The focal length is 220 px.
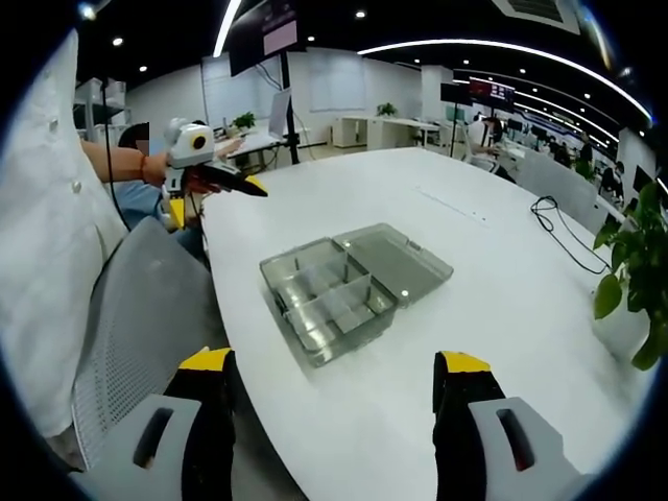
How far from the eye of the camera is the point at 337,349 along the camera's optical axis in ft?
0.716

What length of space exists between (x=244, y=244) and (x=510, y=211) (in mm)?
741

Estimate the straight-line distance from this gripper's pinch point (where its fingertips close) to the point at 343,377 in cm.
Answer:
11.1

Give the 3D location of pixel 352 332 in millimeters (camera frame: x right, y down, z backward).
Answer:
(18, 77, -212)

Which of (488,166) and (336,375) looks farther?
(488,166)

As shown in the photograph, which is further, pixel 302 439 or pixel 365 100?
pixel 365 100

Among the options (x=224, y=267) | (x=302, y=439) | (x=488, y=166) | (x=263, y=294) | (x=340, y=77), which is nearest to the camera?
(x=302, y=439)

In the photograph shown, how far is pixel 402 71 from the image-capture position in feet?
14.334

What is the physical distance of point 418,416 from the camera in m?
0.167

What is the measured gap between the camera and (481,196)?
58.7cm

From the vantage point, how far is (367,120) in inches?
142.79

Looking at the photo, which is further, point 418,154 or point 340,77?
point 340,77

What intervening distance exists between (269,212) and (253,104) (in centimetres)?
486.9

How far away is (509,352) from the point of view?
202 mm

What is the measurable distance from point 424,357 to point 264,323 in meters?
0.205

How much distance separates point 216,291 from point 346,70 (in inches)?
233.10

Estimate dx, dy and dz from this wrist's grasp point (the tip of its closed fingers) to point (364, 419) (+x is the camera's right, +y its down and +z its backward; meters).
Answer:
(0.026, 0.099, -0.048)

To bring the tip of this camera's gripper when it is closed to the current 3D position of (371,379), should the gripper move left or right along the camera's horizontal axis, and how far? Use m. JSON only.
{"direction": "right", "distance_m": 0.035}

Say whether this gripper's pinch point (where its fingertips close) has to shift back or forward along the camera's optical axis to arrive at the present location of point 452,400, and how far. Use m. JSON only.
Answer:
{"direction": "back", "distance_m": 0.038}

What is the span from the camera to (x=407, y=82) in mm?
4598

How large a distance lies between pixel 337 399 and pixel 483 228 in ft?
1.572

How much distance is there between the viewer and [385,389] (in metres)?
0.197

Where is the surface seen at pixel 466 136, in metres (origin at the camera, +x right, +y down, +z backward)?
(1.288, -1.173, -1.656)

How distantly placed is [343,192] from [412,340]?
1.510 ft

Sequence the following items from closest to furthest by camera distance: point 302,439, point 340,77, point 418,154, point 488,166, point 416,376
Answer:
point 302,439 → point 416,376 → point 418,154 → point 488,166 → point 340,77

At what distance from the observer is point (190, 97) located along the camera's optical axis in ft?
10.102

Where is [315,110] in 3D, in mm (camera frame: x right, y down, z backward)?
(-444, -3407, -4356)
